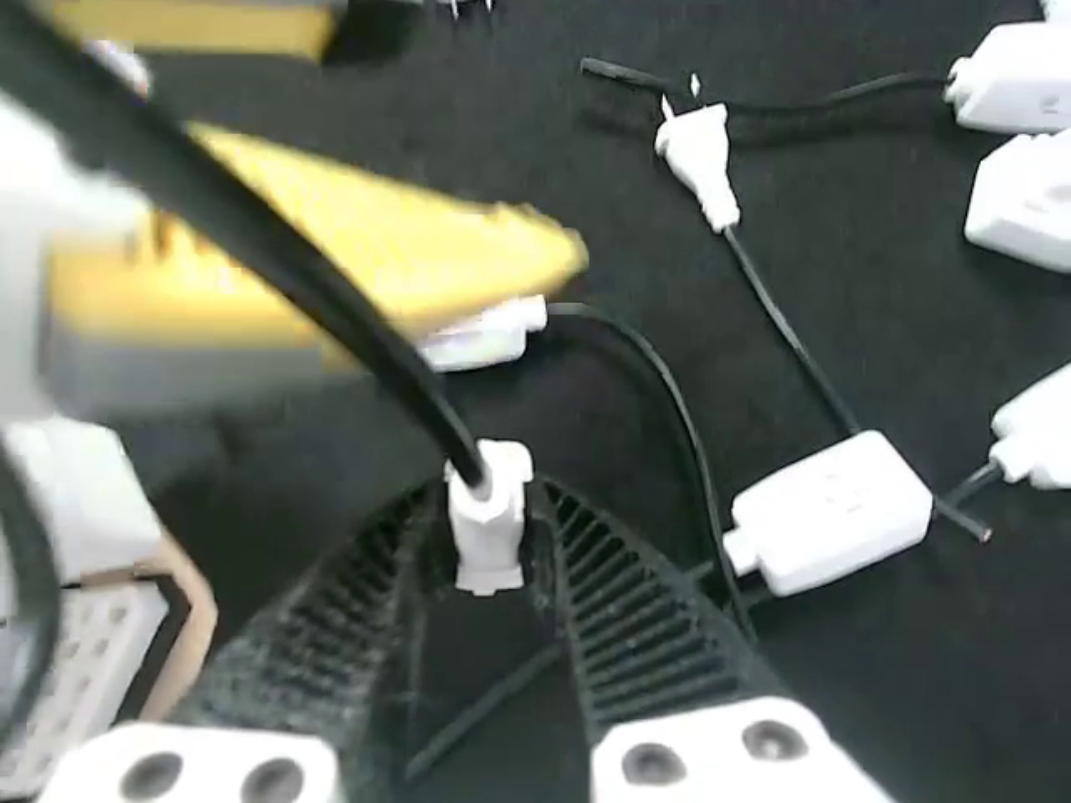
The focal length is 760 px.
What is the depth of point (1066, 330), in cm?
25.9
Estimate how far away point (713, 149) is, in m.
0.268
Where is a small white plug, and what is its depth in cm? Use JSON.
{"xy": [489, 511], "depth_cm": 12.0}
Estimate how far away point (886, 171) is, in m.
0.273
